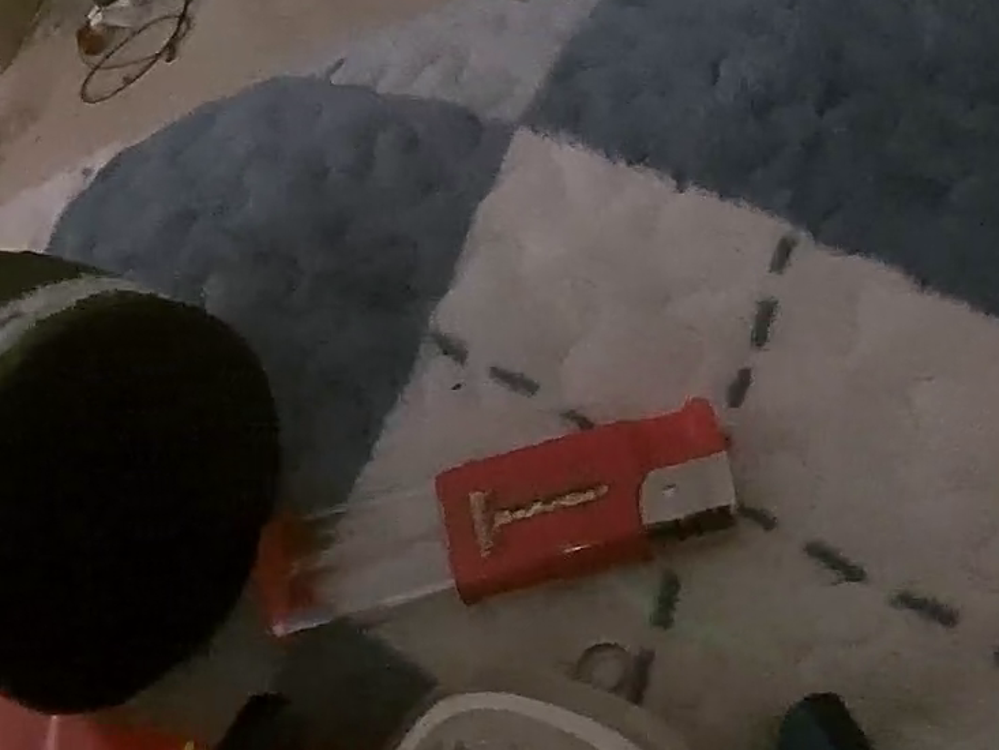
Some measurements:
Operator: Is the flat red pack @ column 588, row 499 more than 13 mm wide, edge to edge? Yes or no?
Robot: Yes.
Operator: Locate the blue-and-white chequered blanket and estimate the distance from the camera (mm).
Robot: column 942, row 172, 174 mm
